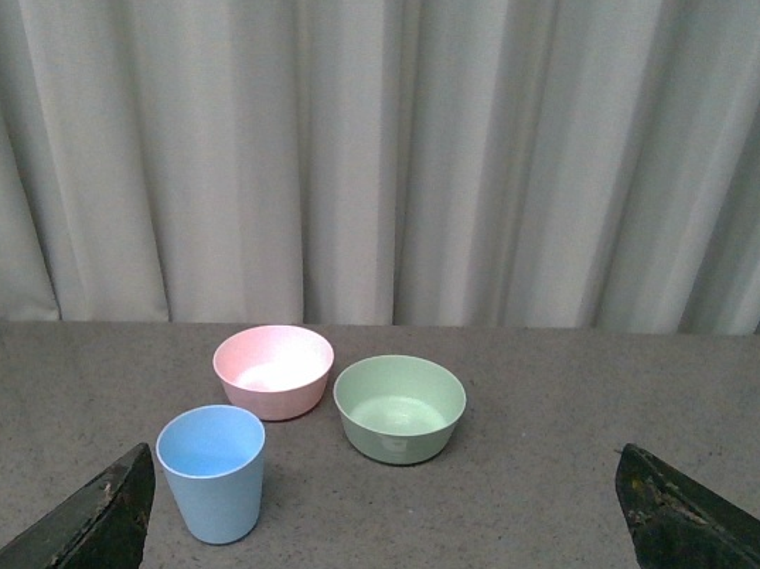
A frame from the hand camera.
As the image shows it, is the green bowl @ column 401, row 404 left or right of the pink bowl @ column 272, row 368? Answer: right
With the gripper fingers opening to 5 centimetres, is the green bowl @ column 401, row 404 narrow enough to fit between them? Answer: no
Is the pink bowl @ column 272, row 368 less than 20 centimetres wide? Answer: yes
